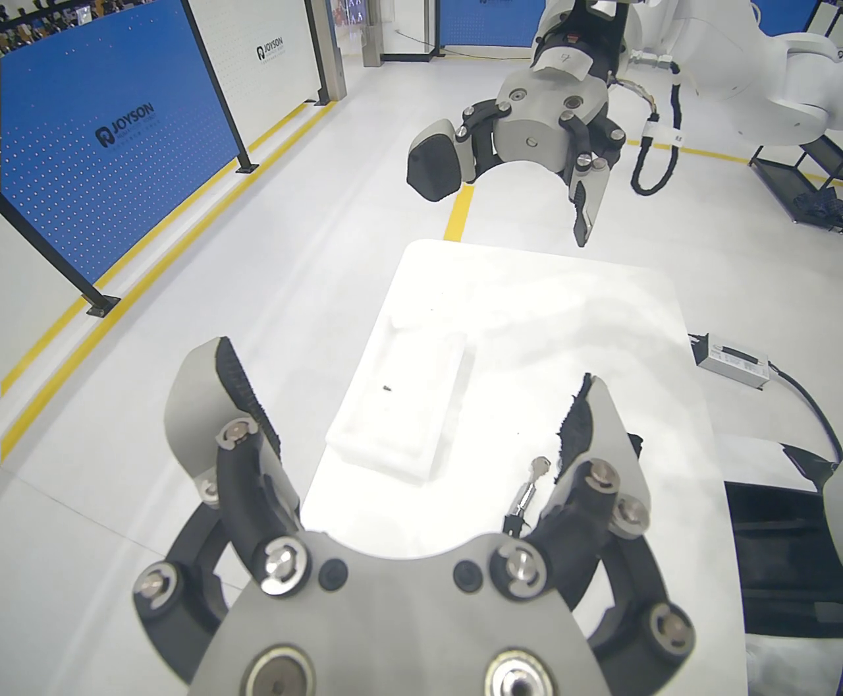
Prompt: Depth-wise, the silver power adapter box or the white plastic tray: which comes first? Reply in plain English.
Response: It's the white plastic tray.

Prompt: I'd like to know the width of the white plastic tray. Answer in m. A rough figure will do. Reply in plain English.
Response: Roughly 0.16 meters.

